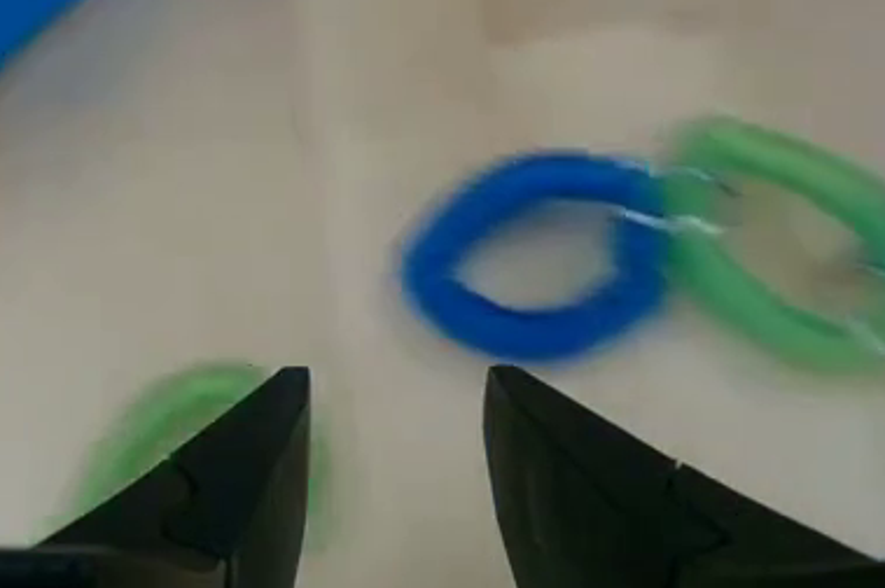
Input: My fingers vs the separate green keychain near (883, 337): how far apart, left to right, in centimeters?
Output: 8.9 cm to the right
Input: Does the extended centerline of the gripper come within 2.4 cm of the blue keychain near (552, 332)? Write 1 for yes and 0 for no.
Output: 0
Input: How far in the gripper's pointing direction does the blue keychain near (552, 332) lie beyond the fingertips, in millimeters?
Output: 41 mm
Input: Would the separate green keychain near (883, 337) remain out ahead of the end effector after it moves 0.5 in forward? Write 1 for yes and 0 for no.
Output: 1
